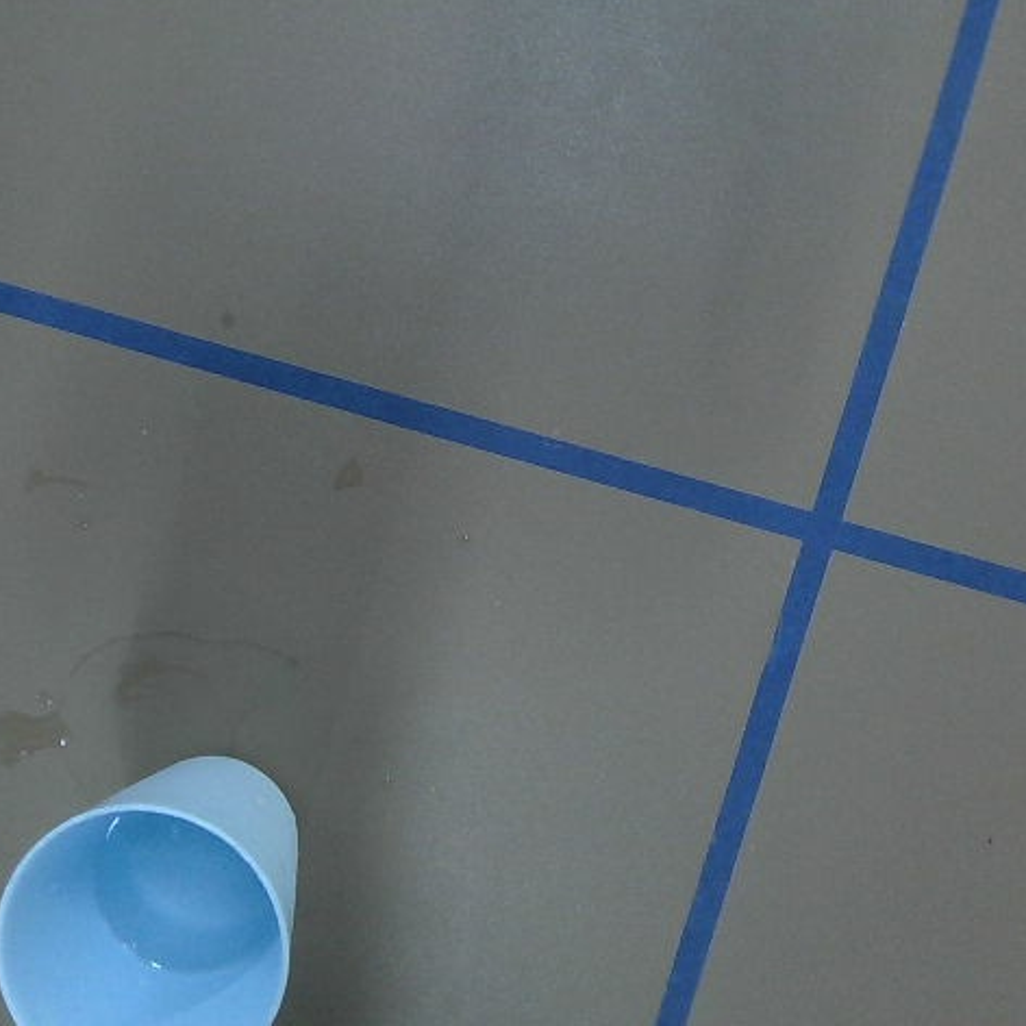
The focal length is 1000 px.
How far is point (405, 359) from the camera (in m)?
0.331
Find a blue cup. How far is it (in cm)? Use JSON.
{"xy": [144, 916], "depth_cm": 32.4}
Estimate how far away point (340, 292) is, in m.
0.331
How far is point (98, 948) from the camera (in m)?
0.302
